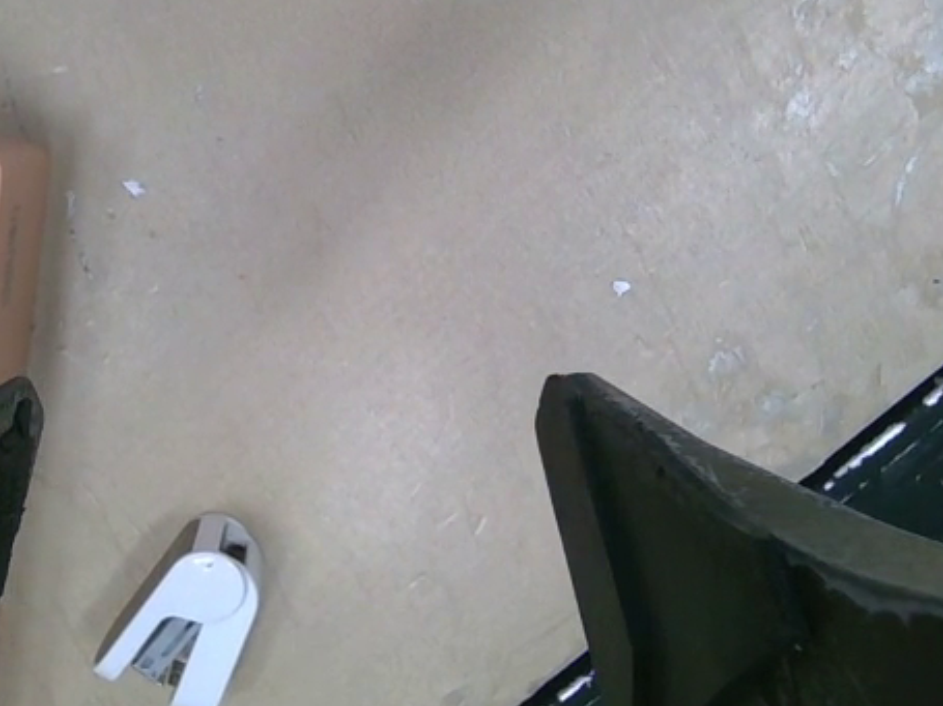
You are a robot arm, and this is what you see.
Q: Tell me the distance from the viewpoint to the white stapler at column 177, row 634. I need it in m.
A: 0.296 meters
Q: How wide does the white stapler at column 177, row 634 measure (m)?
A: 0.039 meters
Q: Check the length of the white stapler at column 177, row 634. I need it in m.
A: 0.059 meters
